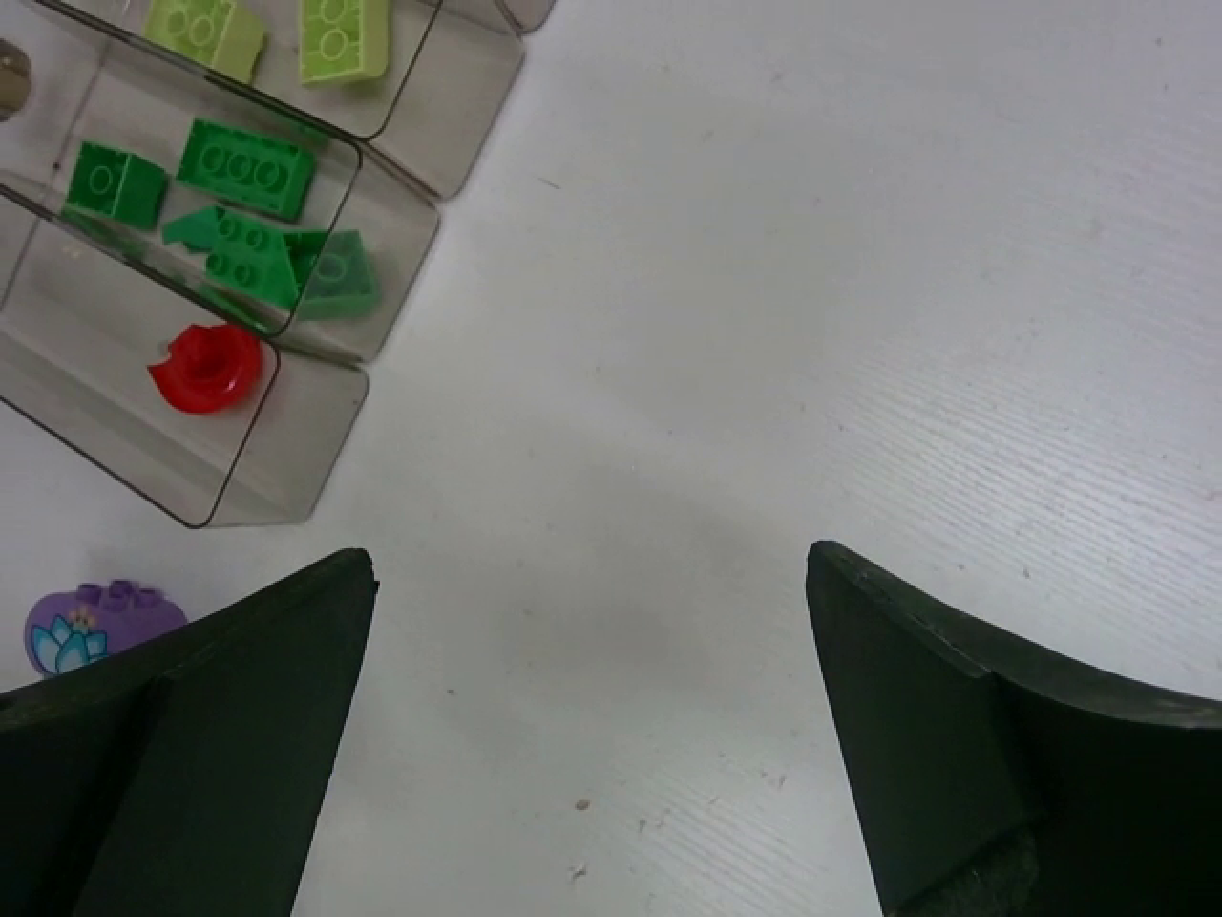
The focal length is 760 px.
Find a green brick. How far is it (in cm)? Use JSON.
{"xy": [346, 33], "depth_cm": 31.2}
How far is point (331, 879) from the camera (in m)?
0.323
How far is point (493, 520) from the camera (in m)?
0.310
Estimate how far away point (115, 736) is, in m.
0.073
